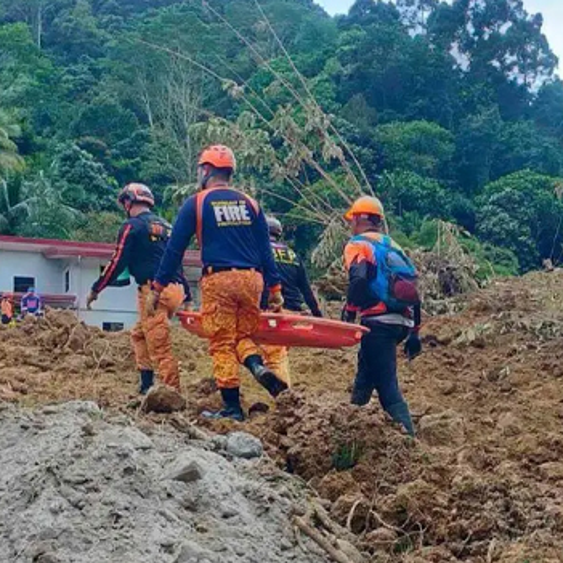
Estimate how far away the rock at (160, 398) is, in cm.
604.3
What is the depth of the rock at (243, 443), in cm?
516.0
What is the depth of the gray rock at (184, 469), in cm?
435.9
